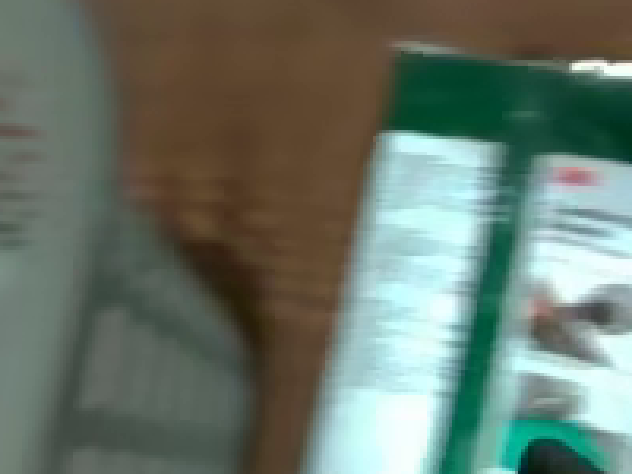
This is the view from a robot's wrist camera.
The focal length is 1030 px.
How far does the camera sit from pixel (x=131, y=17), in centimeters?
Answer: 54.1 cm
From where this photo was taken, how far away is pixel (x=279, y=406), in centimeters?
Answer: 46.8 cm
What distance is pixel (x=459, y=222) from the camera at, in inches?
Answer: 18.0 in
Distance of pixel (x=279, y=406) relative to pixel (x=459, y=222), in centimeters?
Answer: 11.3 cm
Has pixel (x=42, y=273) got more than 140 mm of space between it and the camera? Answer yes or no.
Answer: Yes
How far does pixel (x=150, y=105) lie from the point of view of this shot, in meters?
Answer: 0.524 m
